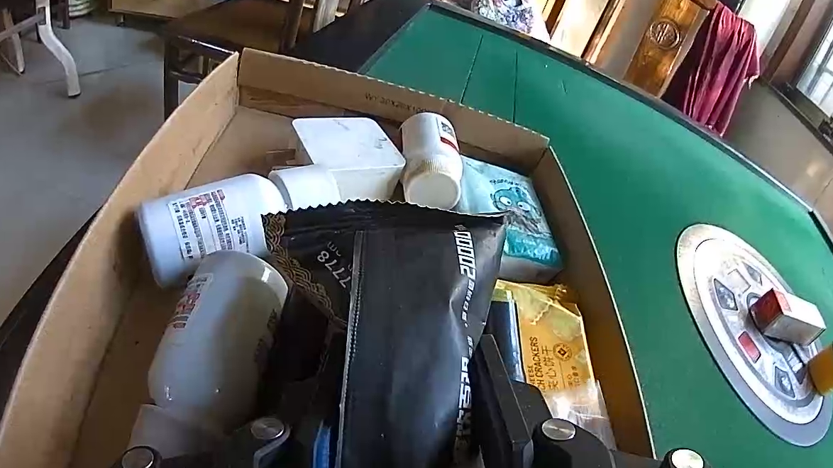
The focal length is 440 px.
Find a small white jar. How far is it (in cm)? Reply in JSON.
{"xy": [430, 161], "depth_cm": 21.2}
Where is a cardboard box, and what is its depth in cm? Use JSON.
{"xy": [82, 320], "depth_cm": 11.4}
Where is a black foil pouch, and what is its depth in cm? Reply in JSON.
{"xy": [416, 348], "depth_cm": 9.4}
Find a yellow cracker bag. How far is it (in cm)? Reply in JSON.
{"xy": [548, 335], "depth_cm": 16.6}
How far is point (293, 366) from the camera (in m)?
0.119
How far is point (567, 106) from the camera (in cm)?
44.1
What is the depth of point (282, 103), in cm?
24.3
